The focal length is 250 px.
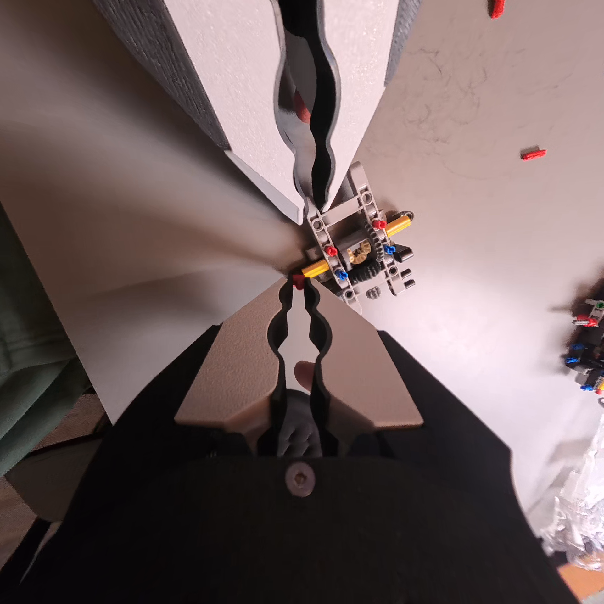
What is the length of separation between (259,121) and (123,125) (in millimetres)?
88

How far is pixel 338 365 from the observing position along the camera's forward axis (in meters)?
0.079

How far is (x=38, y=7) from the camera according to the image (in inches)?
4.16

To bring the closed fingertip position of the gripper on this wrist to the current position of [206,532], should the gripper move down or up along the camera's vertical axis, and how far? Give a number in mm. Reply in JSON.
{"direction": "down", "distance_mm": 53}

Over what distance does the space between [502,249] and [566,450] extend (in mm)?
327

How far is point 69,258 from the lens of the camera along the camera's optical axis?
0.137m

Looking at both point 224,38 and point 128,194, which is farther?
point 128,194

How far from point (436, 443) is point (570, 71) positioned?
25.6cm

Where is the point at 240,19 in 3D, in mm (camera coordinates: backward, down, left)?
(-64, -71, 16)

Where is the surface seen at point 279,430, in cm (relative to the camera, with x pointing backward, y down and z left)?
(-18.6, 9.4, 1.6)

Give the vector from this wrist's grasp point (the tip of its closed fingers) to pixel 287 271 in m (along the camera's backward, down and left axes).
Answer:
(-0.015, -0.006, 0.009)

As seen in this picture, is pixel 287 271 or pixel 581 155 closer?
pixel 287 271

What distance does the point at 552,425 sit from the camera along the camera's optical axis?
0.303 m

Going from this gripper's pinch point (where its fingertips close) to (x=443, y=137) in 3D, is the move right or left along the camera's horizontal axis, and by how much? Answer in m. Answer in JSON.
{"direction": "right", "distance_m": 0.090}

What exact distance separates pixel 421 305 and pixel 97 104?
22.9cm

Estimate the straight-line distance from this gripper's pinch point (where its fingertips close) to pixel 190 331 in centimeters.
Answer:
8.2

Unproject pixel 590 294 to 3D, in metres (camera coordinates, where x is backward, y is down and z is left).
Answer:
(-0.241, -0.007, -0.274)

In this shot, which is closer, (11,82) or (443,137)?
(11,82)

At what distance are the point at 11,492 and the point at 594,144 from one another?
5.663 feet

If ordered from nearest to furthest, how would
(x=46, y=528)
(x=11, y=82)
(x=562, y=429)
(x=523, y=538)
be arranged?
(x=523, y=538), (x=11, y=82), (x=562, y=429), (x=46, y=528)

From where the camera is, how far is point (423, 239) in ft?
0.599

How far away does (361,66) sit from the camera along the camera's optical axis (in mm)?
83

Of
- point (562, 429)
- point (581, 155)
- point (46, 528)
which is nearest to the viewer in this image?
point (581, 155)

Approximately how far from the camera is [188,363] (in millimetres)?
80

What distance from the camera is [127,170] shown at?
131 mm

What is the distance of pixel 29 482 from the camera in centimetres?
24.5

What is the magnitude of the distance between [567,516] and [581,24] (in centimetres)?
50.9
